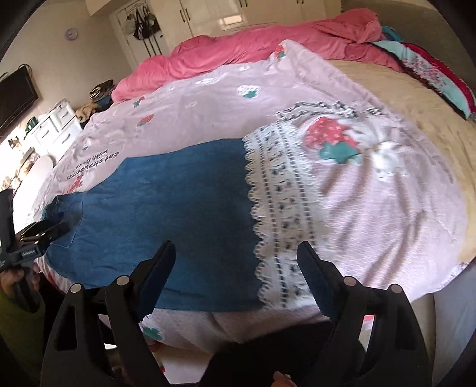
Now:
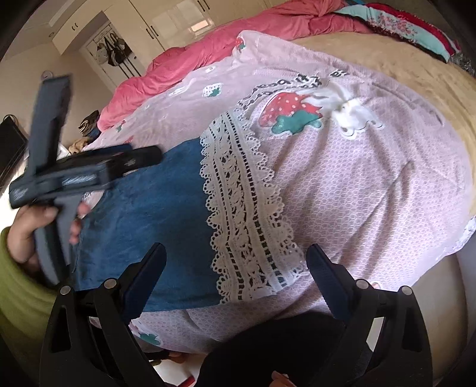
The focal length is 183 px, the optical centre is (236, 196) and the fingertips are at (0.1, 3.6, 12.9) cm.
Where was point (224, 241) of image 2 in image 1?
[271, 251]
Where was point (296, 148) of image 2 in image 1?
[341, 179]
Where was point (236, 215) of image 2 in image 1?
[288, 230]
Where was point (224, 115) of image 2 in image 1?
[274, 126]
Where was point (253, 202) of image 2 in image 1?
[307, 221]
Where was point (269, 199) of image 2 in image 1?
[322, 221]
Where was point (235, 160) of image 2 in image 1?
[289, 176]
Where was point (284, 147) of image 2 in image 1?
[330, 174]
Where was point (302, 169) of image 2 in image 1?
[345, 200]
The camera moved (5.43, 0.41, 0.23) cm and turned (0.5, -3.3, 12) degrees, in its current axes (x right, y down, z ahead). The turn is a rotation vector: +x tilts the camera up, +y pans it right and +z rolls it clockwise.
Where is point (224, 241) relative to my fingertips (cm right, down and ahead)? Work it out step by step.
Same point in image 1: (271, 251)
Lens distortion: small
With the camera's turn undone = (271, 251) rotated by (-0.5, 3.3, -12) degrees = (293, 244)
Shift in x = 293 - 224 = 69 px
Pixels from centre = 293 - 236 = 57 px
Depth = (focal length × move right - pixels from centre × move ahead) / shift = (183 × 5.43 - 57 × 0.23) / 69 = (993.69 - 13.11) / 69 = 980.58 / 69 = 14.2 cm
Right of the camera = (x - centre x) × depth / focal length = (224 - 236) × 14.2 / 183 = -0.9 cm
Down from the camera = (y - centre y) × depth / focal length = (241 - 196) × 14.2 / 183 = 3.5 cm
Offset = (right, down, depth) - fingertips = (-0.9, 3.5, 14.2) - (0.1, 3.6, 12.9) = (-1.0, -0.1, 1.3) cm
Is that point where the fingertips would close? maybe
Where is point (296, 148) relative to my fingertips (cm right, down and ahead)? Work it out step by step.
Same point in image 1: (341, 179)
Lens distortion: too large to triangulate
Depth by eye ≈ 14.9 cm
Right of the camera ≈ 5.2 cm
Down from the camera ≈ -4.1 cm
Offset = (right, down, depth) - fingertips = (5.2, -4.1, 14.9) - (0.1, 3.6, 12.9) = (5.1, -7.7, 2.0) cm
Is that point where the fingertips would close? no
